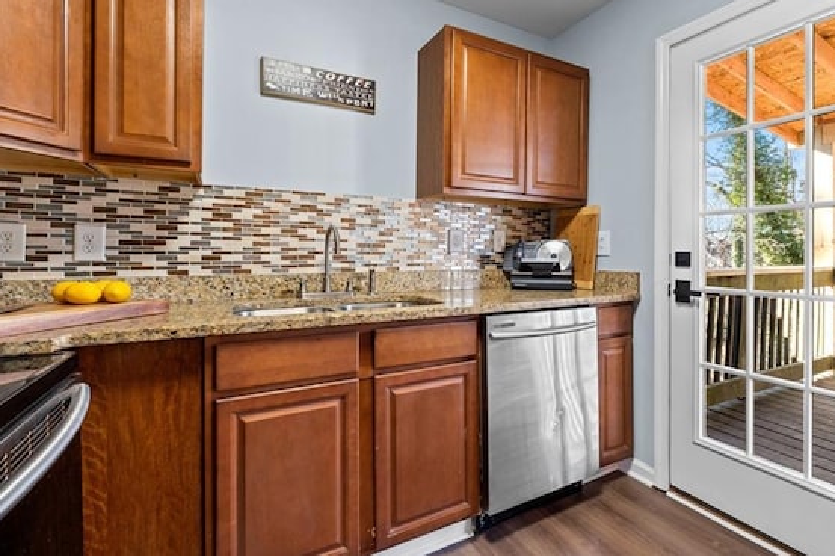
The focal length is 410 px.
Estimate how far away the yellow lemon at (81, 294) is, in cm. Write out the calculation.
Endpoints: (64, 292), (102, 292)
Real size ≈ 11.4 cm
Apparent size = 102 - 64 = 38 px
Distance = focal length · real size / apparent size = 410 · 11.4 / 38 = 123.0 cm
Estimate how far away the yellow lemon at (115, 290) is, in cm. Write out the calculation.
Endpoints: (102, 291), (132, 291)
Real size ≈ 9.5 cm
Apparent size = 132 - 102 = 30 px
Distance = focal length · real size / apparent size = 410 · 9.5 / 30 = 129.8 cm
